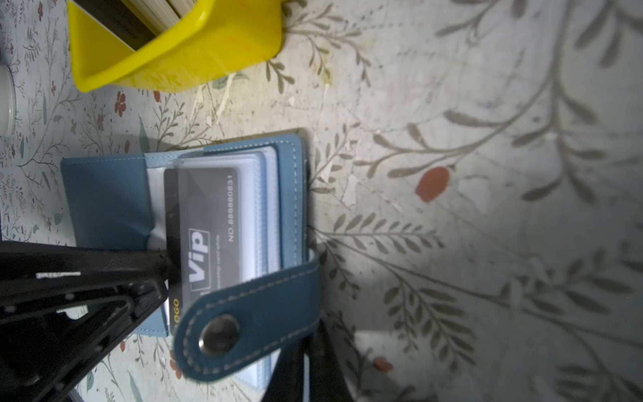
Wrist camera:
[request] Distance from the spot at [142, 31] to the spot at [89, 336]? (Unit: mm)
[reply] 127
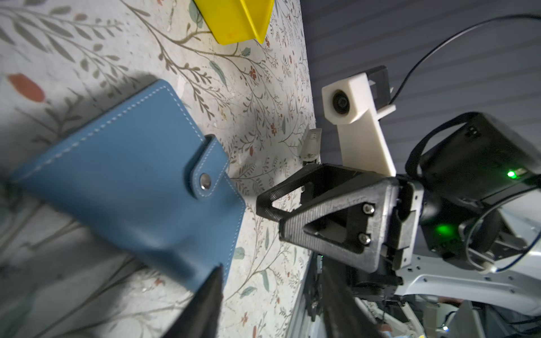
[request] Distance from the spot at [193, 315] to the spot at [396, 129]? (Unit: mm)
[reply] 667
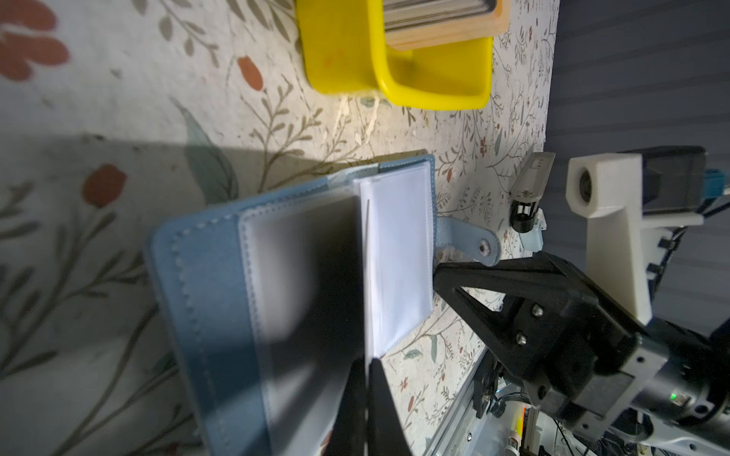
[request] Distance from the spot at [361, 130] to the spot at [621, 241]? (Unit: mm)
[reply] 146
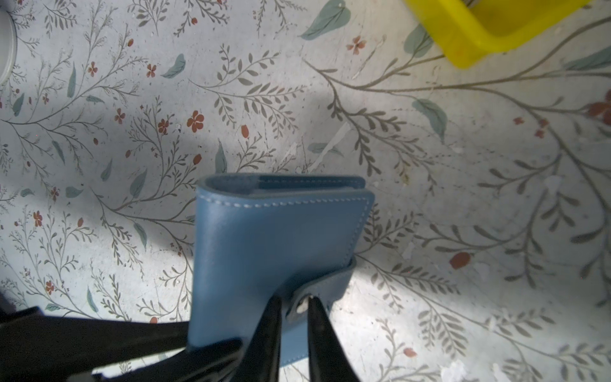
[request] Distance from the spot at [74, 17] to the spot at [75, 98]? (Unit: mm)
[reply] 79
